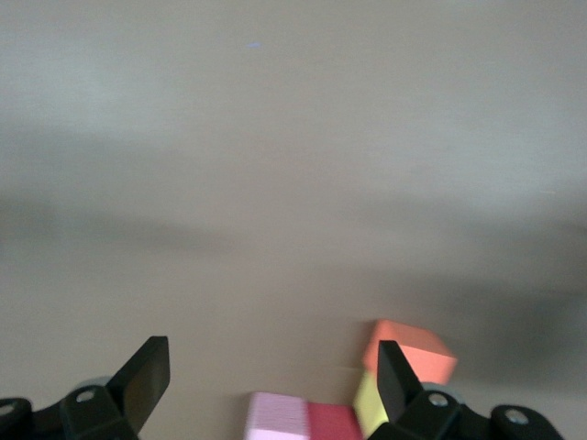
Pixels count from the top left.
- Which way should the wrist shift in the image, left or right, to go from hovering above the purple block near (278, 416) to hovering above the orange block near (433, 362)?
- right
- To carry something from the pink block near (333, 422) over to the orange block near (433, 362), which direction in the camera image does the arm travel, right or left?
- right
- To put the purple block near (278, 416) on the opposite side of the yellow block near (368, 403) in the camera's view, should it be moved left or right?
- right
